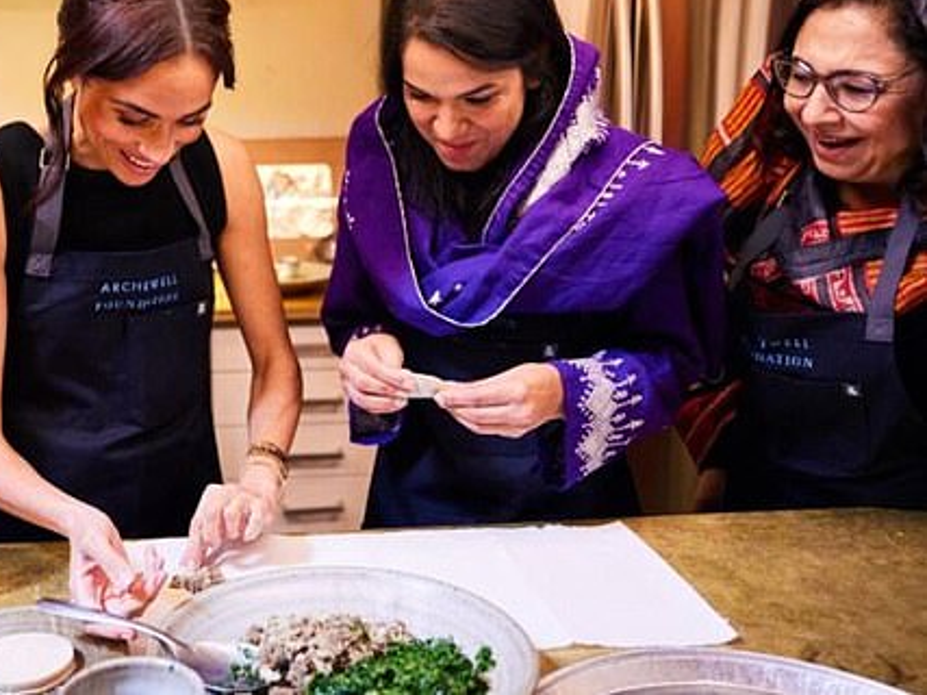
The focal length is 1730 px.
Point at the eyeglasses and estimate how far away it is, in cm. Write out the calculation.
Location: (834, 83)
Endpoints: (767, 68), (891, 92)
Apparent span = sqrt((891 - 767)^2 + (92 - 68)^2) = 126 px
Actual span: about 12.5 cm
Distance = focal length * actual span / apparent span = 1730 * 12.5 / 126 = 171.6 cm
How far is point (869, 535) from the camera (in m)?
1.654
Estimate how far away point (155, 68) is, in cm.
159.0
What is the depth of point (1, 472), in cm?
160.1
